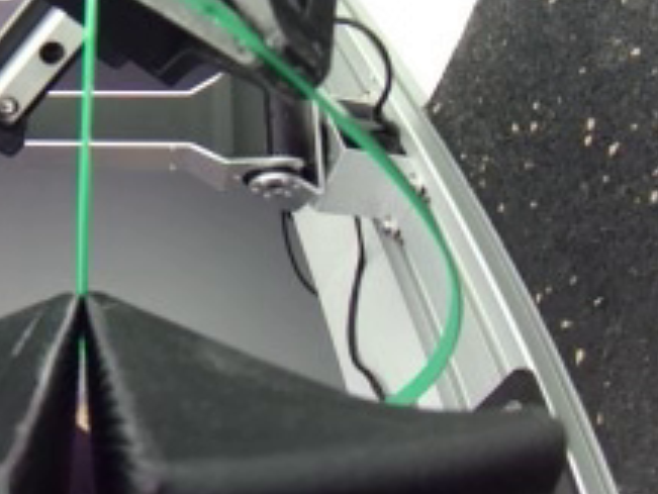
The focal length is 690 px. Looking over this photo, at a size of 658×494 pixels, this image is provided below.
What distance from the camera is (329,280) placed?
0.658 m

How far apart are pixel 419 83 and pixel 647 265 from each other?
0.881 ft

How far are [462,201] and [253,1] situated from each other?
0.342 m

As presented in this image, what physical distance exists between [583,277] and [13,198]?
1370 mm

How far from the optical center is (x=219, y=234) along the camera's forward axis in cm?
160.3

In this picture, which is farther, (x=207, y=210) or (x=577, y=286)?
(x=207, y=210)

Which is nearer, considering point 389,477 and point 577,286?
point 389,477

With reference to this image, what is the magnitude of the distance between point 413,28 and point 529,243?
0.228 meters

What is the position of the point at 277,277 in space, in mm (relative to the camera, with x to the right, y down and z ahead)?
(-119, 70, 1624)

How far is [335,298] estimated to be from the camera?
2.110ft

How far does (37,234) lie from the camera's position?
1.428m

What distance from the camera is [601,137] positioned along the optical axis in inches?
14.04

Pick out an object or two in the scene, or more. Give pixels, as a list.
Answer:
- tie (86, 125)

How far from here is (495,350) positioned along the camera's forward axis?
0.395 meters

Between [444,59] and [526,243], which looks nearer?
[526,243]

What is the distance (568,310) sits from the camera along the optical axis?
0.373 meters

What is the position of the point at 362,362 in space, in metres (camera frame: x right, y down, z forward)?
(0.032, 0.097, 0.585)

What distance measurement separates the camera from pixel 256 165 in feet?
1.431
